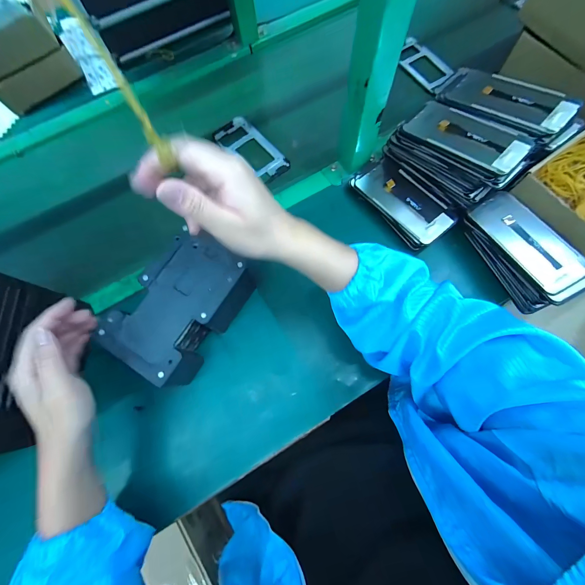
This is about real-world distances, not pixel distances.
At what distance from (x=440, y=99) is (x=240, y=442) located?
1.881 feet

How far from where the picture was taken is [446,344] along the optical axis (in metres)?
0.293

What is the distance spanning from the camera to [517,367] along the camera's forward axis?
0.248 metres

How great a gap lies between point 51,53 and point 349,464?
0.906 m

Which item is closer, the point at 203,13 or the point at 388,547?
the point at 388,547

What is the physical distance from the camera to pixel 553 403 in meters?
0.213

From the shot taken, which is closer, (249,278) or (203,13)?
(249,278)

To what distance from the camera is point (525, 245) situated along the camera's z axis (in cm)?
38.1

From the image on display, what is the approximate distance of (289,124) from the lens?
0.562 m

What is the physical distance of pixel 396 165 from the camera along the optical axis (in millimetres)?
480

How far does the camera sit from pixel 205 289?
0.358 m

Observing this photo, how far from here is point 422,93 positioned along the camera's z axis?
1.829 feet

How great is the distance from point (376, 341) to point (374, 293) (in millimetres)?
71

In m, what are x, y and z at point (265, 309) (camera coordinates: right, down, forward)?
(-0.041, 0.025, 0.418)

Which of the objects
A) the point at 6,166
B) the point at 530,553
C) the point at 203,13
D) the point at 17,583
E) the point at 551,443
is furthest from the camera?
the point at 203,13

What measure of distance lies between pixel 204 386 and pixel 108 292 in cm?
22.2

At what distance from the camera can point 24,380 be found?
26.3 cm

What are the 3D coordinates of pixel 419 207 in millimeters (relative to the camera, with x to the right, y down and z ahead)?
(196, -131, 433)

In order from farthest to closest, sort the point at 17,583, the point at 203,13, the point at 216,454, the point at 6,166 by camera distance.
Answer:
the point at 203,13, the point at 6,166, the point at 216,454, the point at 17,583

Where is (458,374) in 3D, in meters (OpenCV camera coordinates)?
(0.163, 0.080, 0.275)

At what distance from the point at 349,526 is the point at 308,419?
118mm

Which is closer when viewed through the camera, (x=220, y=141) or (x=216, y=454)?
(x=216, y=454)

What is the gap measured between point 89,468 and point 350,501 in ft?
0.978
